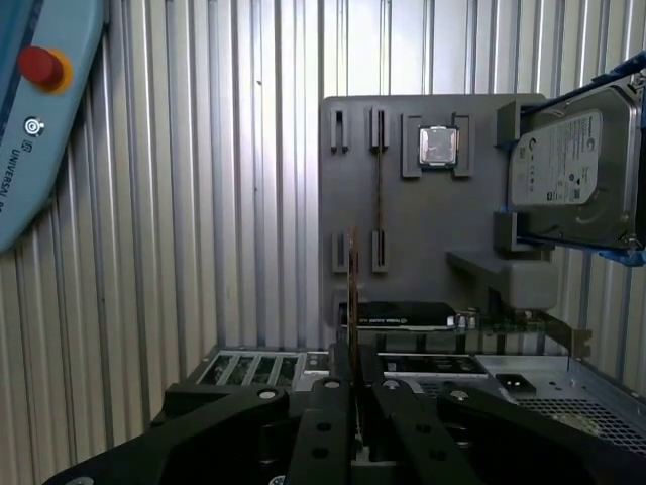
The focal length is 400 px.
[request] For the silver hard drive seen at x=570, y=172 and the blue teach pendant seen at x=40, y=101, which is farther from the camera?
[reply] Looks like the blue teach pendant.
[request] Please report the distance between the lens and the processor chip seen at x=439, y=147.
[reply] 35.2 cm or so.
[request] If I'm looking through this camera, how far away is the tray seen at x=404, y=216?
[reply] I'd say 37.1 cm.
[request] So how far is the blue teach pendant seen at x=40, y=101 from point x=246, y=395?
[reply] approx 36.2 cm
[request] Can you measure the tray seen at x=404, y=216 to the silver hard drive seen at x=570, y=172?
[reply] Just about 13.9 cm.
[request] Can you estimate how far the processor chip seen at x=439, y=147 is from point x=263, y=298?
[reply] My estimate is 21.5 cm.
